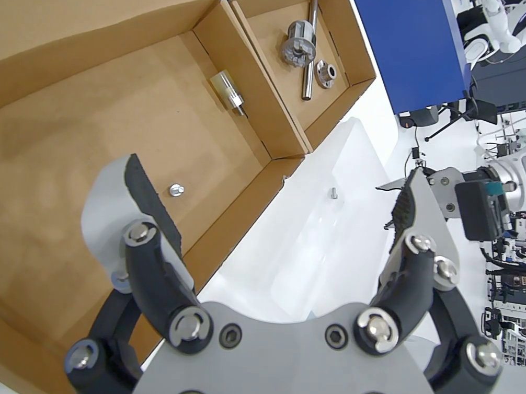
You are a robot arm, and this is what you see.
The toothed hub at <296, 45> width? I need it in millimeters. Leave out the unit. 53
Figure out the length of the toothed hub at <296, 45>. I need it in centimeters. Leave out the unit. 7.6
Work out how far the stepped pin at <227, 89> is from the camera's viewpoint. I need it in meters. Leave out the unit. 0.309
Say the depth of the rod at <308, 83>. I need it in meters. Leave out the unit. 0.448
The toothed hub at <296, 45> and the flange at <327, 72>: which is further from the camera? flange
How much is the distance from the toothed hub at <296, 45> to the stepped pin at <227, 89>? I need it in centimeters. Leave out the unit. 15.7
